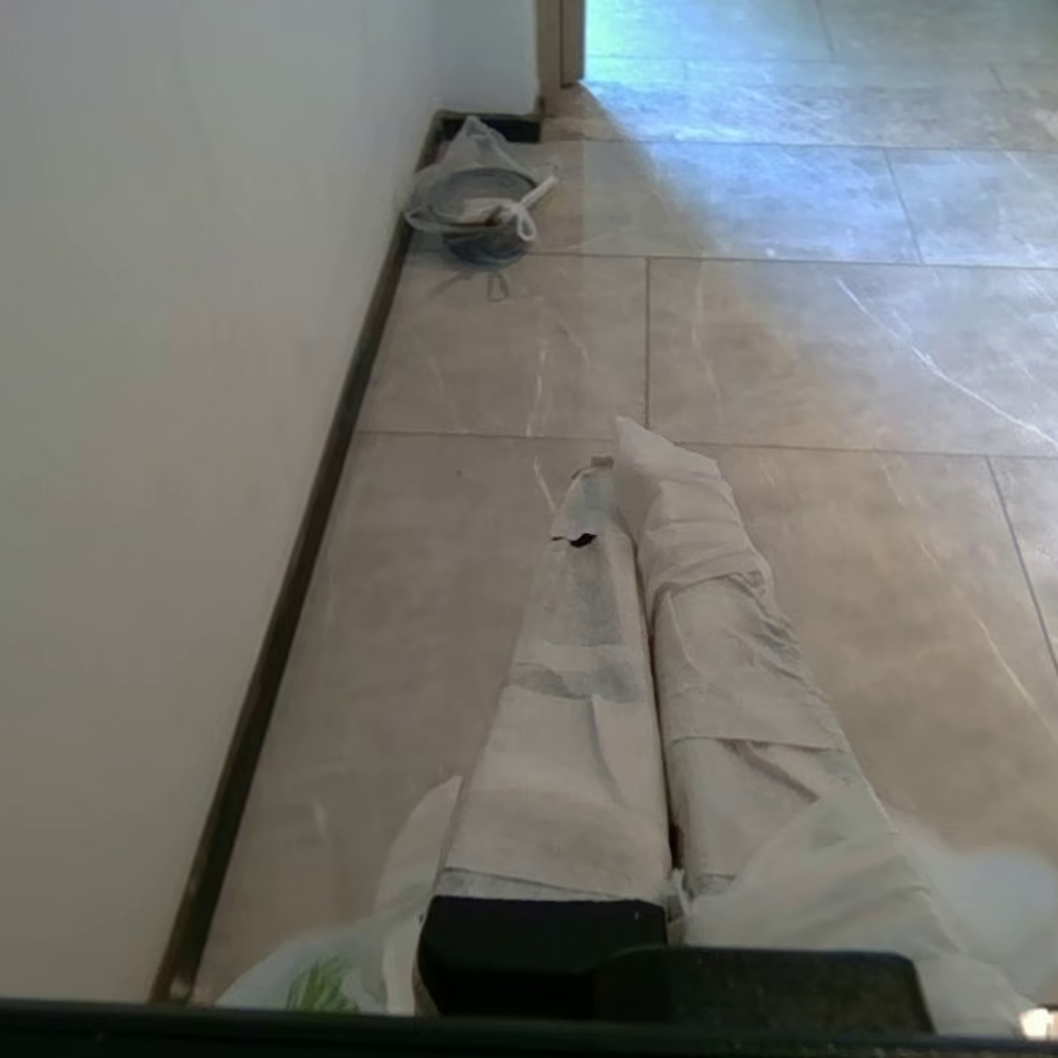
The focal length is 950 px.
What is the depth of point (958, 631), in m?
0.959
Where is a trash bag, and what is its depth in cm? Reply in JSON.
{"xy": [475, 196], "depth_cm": 135.2}
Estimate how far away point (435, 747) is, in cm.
87.9
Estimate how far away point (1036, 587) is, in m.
0.996
